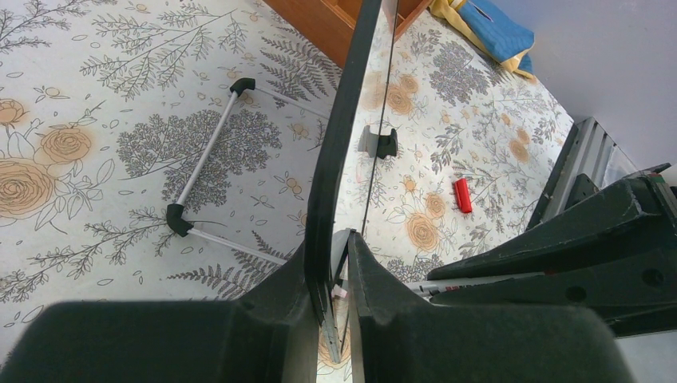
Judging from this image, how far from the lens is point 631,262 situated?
0.516ft

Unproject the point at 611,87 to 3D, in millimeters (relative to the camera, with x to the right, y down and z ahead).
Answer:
(519, -206, 647)

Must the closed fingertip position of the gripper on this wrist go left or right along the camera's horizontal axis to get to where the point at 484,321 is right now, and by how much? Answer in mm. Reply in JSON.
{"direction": "right", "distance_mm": 16}

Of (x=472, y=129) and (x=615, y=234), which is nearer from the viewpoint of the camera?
(x=615, y=234)

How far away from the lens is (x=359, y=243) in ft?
0.41

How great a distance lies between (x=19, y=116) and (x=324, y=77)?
260 millimetres

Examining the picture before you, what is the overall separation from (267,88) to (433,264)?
0.24m

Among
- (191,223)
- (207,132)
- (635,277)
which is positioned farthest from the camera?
(207,132)

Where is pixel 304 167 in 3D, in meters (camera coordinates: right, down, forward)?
(-0.033, -0.026, 0.317)

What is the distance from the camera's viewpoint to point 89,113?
24.8cm

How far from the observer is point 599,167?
0.61m

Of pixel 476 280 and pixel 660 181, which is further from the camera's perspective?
pixel 476 280

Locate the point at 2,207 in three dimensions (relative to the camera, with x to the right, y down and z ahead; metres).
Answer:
(-0.203, 0.007, 0.205)

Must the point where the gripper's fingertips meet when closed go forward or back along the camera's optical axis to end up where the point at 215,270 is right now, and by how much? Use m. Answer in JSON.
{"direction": "forward", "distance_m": 0.097}

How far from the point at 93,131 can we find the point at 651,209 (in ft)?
1.11

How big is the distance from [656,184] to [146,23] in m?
0.38

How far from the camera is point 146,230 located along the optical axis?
23.6 cm

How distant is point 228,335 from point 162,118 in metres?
0.28

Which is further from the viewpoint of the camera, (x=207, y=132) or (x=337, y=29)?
(x=337, y=29)

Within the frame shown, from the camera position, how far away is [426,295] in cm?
22.1

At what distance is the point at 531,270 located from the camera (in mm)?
206

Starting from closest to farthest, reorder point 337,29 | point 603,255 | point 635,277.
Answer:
point 635,277 → point 603,255 → point 337,29

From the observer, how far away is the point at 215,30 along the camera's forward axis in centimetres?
33.3

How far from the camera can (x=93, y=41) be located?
0.27 metres

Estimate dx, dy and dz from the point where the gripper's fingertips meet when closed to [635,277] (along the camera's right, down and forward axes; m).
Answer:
(0.137, 0.019, 0.006)

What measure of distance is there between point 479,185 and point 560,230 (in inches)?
9.89

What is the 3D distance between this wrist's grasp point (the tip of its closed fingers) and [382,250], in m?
0.18
